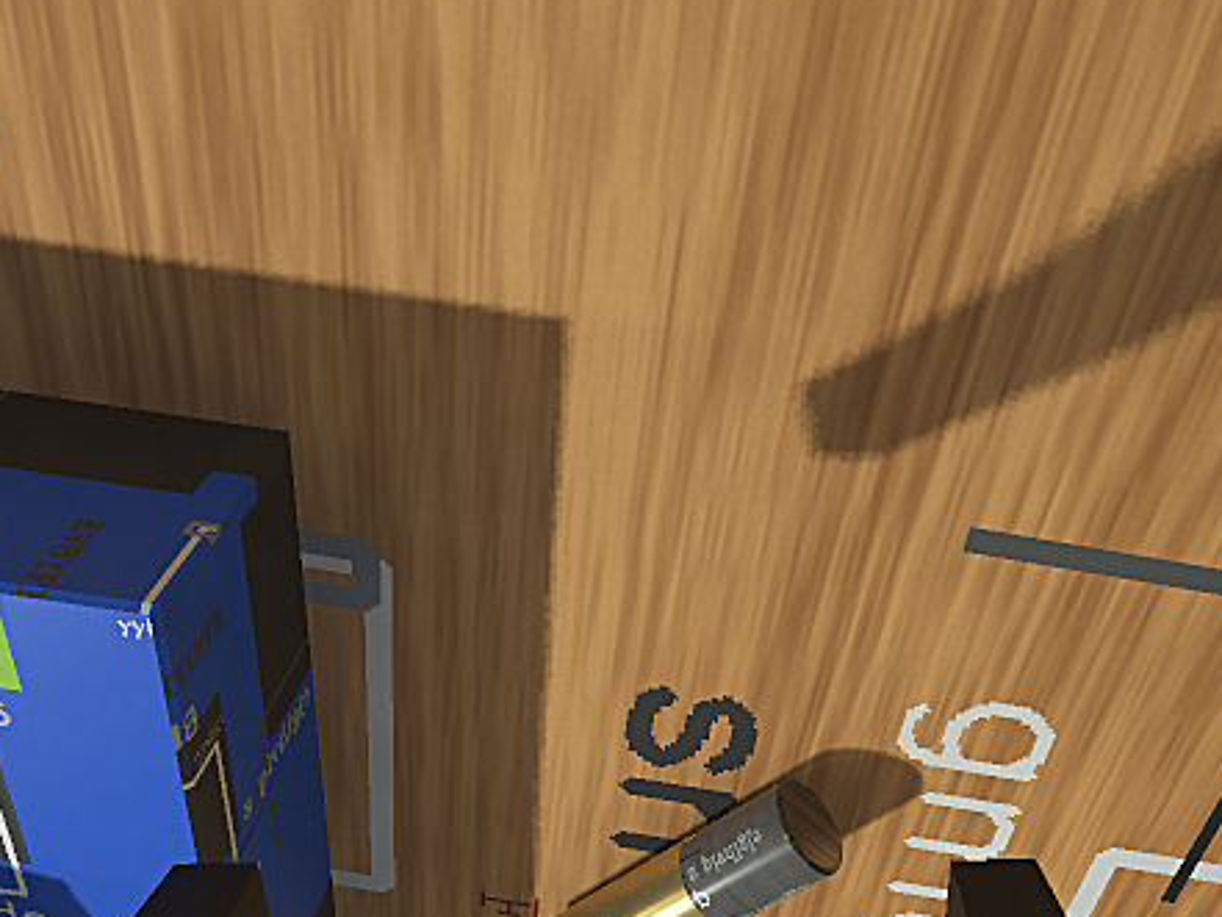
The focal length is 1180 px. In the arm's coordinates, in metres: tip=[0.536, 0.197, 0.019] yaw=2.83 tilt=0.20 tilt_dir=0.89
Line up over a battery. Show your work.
Battery: pixel (691, 893)
Spot straight below the gripper: (664, 573)
Offset right in the picture ≈ 0.003 m
Offset up in the picture ≈ -0.045 m
Picture right, in the arm's axes = (cos(yaw), sin(yaw)) = (cos(2.83), sin(2.83)) = (-0.952, 0.307)
Picture up, in the arm's axes = (-sin(yaw), cos(yaw)) = (-0.307, -0.952)
Move = offset right × picture right + offset up × picture up = 0.003 × (-0.952, 0.307) + (-0.045) × (-0.307, -0.952) = (0.011, 0.044) m
Target = tip + move = (0.536, 0.197) + (0.011, 0.044) = (0.547, 0.241) m
Length of the move = √(0.011² + 0.044²) = 0.045 m
Lined up already (within 0.02 m)? 0.045 ≥ 0.02, so no
